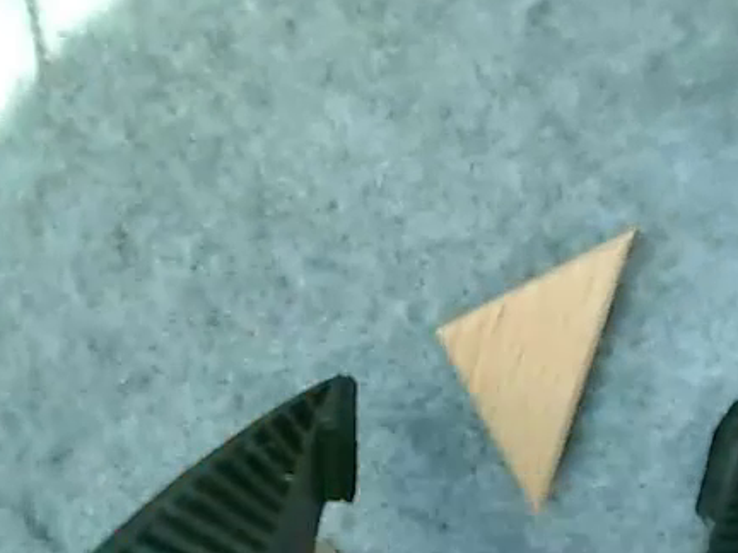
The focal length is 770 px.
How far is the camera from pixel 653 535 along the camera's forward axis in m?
0.126

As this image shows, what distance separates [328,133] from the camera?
0.134 m

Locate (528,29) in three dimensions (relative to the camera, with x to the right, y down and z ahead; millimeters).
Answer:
(25, -39, 121)

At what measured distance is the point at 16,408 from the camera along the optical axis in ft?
0.543

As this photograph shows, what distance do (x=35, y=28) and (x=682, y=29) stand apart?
0.384 ft

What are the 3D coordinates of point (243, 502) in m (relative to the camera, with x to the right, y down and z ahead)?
(-0.015, 0.028, 0.096)

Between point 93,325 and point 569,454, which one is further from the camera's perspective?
point 93,325

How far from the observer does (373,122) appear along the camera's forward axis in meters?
0.131

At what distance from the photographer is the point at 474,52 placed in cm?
12.4

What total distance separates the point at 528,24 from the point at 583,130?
0.062ft

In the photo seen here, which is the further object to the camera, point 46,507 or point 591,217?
point 46,507

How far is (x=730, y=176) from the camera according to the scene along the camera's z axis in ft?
0.373

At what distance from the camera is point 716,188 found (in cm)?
11.5

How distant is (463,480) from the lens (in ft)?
0.445

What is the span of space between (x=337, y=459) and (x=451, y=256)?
0.039 metres

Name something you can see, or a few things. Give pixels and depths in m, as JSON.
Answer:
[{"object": "pale wooden triangle", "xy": [540, 342], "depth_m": 0.117}]

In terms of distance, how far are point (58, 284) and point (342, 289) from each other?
60mm
